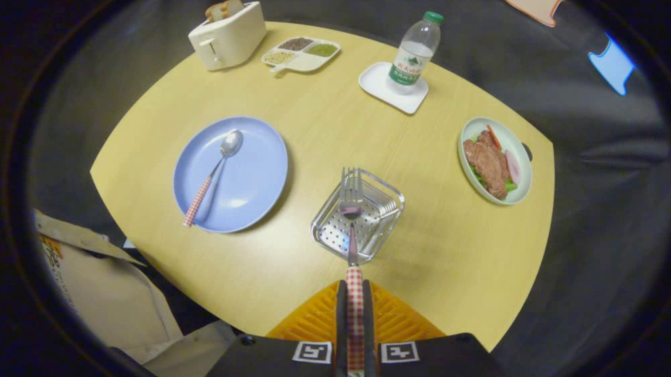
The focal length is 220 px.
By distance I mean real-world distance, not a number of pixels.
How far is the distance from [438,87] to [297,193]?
416 millimetres

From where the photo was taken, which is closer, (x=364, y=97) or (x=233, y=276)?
(x=233, y=276)

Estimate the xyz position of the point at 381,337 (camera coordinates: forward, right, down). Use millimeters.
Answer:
(73, 18, 75)

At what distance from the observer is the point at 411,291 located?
0.971ft

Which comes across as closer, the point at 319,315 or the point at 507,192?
the point at 319,315

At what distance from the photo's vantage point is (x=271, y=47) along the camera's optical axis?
1.500ft

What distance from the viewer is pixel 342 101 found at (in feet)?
1.31

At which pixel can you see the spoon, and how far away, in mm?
(215, 172), 344 mm

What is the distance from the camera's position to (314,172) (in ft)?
1.17

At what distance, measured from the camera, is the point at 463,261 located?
12.21 inches

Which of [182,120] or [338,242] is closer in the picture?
[338,242]

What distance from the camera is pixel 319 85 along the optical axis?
41.2cm

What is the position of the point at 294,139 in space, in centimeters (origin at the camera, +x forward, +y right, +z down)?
(37.2, -7.4, -9.9)

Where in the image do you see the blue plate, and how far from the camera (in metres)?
(257,172), 0.345 metres

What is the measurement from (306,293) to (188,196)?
27.4 centimetres

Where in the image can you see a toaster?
(228, 35)

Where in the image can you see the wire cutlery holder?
[387,212]

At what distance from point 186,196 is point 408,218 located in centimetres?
38.5

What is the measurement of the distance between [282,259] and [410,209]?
221mm

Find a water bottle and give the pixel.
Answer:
(416, 52)

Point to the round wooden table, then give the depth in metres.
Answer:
(327, 122), 0.384 metres

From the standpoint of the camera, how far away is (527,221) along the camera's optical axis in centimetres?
33.1

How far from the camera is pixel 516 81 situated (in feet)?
1.19
